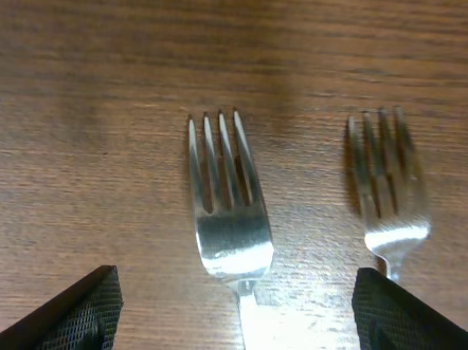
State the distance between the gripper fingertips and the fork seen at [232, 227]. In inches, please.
1.1in
